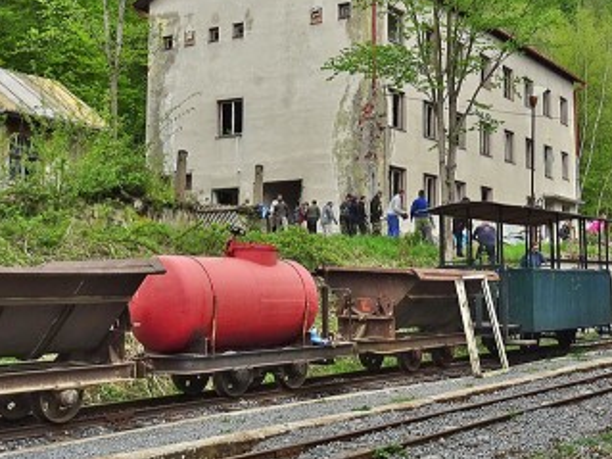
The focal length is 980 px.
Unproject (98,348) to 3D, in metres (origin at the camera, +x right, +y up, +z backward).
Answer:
(-2.54, -1.45, -12.48)

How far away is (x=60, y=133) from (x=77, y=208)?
237 centimetres

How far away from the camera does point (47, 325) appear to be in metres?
11.6

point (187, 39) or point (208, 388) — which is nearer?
point (208, 388)

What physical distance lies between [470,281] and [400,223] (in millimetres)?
15542

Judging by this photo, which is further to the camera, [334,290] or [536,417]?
[334,290]

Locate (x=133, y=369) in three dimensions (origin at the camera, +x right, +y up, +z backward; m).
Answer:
(-2.13, -1.73, -12.56)

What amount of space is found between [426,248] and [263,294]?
14389mm

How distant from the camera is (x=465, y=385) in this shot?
1542 cm

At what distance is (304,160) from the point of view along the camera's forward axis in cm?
3634

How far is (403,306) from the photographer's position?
697 inches

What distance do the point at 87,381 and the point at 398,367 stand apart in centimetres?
800

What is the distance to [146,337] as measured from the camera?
1350 cm

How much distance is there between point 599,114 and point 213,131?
29.7m

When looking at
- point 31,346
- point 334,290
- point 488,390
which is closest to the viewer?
point 31,346

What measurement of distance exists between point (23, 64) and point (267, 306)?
1072 inches

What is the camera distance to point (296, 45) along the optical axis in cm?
3696

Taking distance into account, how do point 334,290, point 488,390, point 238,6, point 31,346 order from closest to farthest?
point 31,346 < point 488,390 < point 334,290 < point 238,6

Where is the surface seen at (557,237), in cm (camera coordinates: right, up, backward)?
(561, -18, -2158)

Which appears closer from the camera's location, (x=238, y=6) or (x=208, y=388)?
(x=208, y=388)

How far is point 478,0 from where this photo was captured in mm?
27566

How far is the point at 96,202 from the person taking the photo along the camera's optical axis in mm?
20555

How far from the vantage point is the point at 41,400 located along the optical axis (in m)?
11.5
